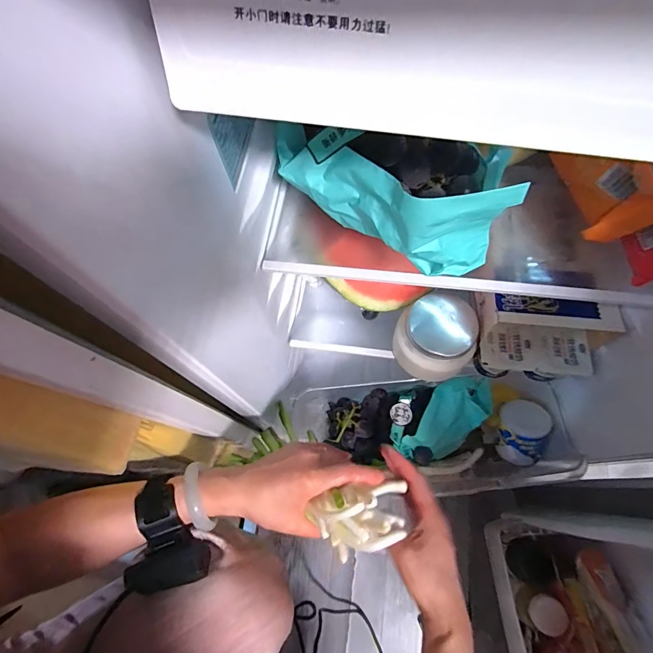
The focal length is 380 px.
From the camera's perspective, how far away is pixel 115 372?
0.247m

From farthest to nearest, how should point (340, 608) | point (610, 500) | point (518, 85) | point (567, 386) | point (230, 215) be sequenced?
point (340, 608)
point (567, 386)
point (610, 500)
point (230, 215)
point (518, 85)

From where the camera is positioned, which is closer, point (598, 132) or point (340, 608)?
point (598, 132)

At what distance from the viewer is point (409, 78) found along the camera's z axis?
0.153 meters

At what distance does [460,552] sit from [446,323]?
0.466 meters

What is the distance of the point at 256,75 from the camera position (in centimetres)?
16.0

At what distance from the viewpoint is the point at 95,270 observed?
0.557 ft

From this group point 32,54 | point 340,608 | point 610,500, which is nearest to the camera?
point 32,54

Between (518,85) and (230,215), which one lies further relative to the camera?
(230,215)

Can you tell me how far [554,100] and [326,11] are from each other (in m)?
0.095

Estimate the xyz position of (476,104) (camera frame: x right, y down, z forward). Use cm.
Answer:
(6.2, -9.1, 15.6)

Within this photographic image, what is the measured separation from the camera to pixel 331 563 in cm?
66.5

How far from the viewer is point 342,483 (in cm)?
35.6

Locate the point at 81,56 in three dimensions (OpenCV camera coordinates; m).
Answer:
(-0.090, -0.099, 0.139)

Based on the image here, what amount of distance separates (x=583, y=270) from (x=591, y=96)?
311 mm

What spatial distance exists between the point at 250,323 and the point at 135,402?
0.130 metres

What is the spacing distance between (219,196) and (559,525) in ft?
1.664

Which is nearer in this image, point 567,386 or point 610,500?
point 610,500

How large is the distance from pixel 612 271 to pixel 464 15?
0.357 meters

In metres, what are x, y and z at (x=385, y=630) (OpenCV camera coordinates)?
(0.098, 0.505, 0.630)

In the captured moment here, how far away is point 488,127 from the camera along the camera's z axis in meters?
0.161

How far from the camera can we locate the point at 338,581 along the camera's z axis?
659 millimetres

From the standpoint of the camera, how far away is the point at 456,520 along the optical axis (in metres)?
0.683
